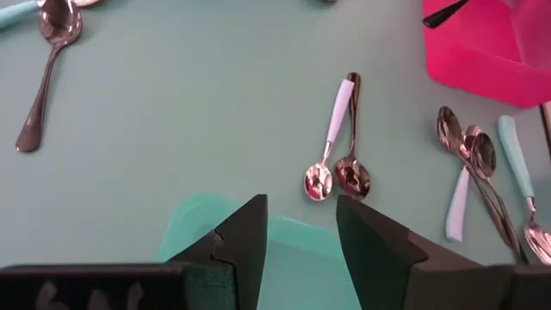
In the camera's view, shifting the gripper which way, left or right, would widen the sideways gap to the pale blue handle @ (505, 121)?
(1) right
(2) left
(2) left
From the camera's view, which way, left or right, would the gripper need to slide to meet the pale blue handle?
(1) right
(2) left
(1) right
